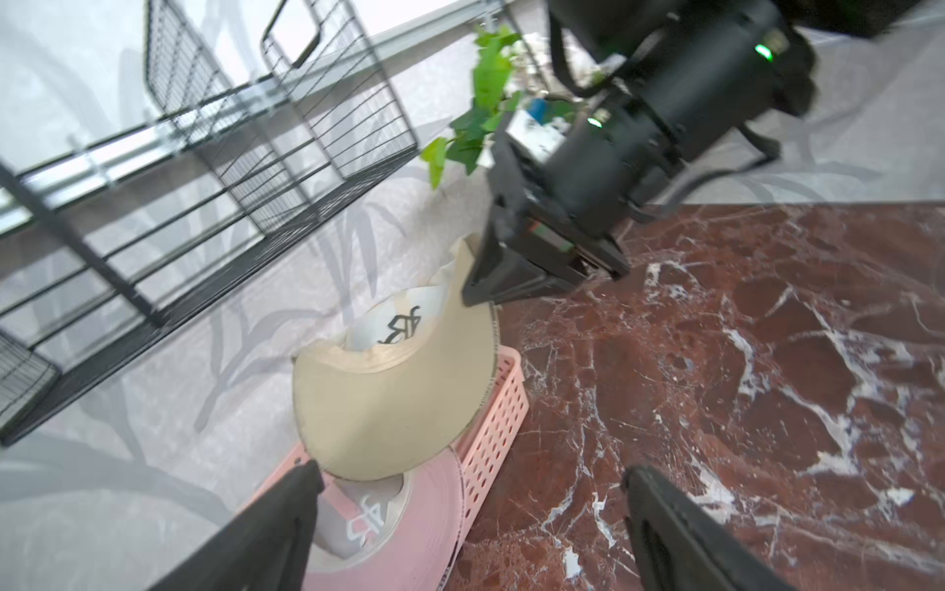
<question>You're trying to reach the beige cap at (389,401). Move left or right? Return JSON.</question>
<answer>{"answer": "left"}</answer>
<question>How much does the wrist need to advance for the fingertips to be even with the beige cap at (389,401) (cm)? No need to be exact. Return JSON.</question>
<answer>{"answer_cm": 14}</answer>
